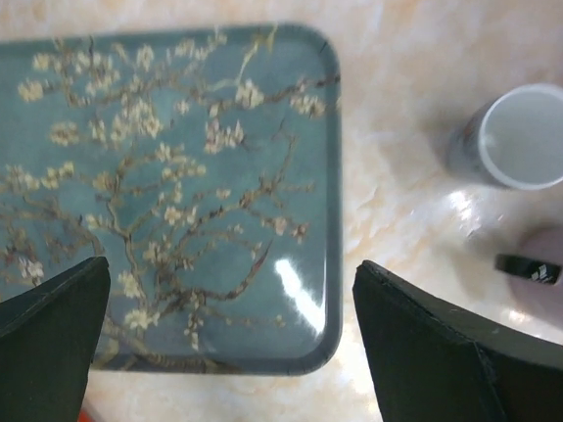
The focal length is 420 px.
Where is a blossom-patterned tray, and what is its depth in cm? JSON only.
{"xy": [138, 148], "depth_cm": 39.2}
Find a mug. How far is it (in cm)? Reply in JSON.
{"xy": [521, 145], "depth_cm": 31.2}
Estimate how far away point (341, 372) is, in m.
0.383
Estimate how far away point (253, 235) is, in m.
0.383
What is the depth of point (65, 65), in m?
0.399
